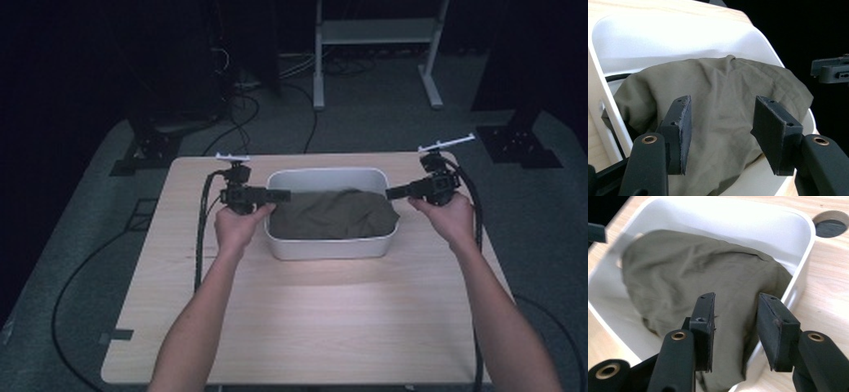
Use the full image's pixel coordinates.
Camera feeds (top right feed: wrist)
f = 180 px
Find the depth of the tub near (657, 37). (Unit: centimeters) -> 19.5 cm
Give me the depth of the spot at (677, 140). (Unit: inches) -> 2.9 in
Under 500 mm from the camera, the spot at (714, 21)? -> Yes
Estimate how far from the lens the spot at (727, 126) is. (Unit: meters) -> 0.205 m
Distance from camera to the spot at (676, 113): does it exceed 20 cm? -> No
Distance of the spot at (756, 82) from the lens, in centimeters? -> 27.3 cm
